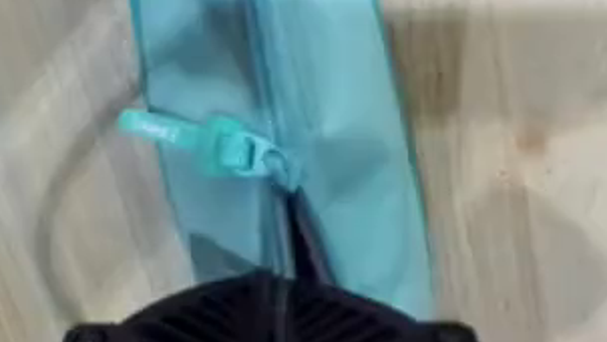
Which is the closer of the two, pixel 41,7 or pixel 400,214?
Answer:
pixel 400,214
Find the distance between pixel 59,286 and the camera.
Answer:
31.4 centimeters
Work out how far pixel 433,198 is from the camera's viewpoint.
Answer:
29.9 centimeters
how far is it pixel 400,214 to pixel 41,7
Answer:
16.7 centimeters
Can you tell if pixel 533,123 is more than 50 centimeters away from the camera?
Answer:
no
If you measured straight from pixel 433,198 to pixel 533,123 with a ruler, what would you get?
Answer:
4.7 centimeters
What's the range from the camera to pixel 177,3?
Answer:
22.5 centimeters
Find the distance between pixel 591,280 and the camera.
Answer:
30.3 centimeters
